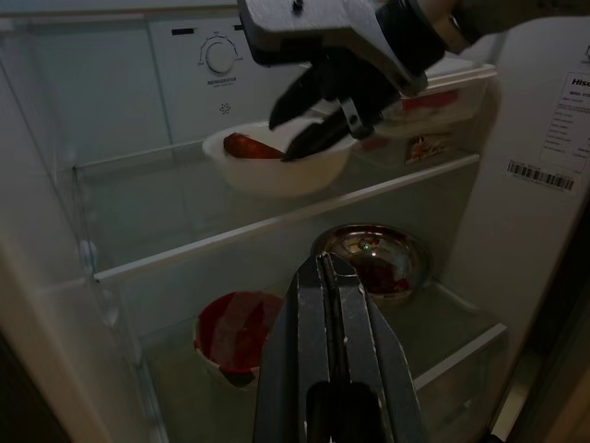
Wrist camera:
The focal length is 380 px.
What's the camera's distance to the spot at pixel (153, 20), in m? Tell me briefly.
0.405 m.
Which is at a greater distance from the camera, the spot at pixel (290, 349) or the spot at pixel (156, 125)? Answer in a sentence.
The spot at pixel (156, 125) sits farther back.
How far off is the spot at pixel (305, 348) from whoever took this picture, in m? Tell me briefly.
Estimated at 0.070 m.
How much is the distance from the spot at pixel (305, 348) to the spot at pixel (290, 349), in m? Tell me briefly.
Close to 0.003 m.
Is the spot at pixel (396, 180) further away from the camera than the spot at pixel (336, 41)?
yes
What's the camera's distance to the spot at pixel (37, 300), in m? Tell me briefly.
Estimated at 0.125 m.
